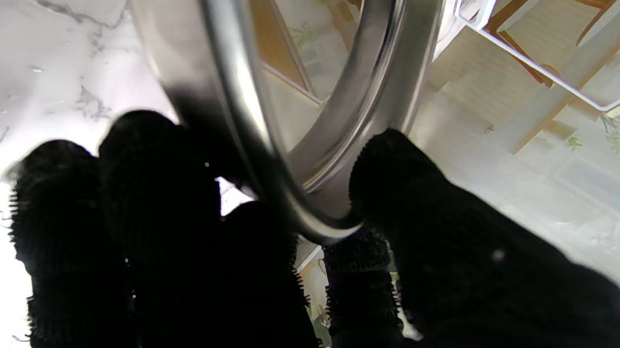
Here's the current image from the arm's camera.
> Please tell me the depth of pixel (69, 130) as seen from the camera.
13.5 centimeters
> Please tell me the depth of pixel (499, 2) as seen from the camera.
73.6 centimeters
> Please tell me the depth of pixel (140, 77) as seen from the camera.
14.4 centimeters
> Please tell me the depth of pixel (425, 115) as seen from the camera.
70.9 centimeters
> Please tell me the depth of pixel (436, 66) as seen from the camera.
73.5 centimeters
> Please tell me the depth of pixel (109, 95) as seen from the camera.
13.8 centimeters
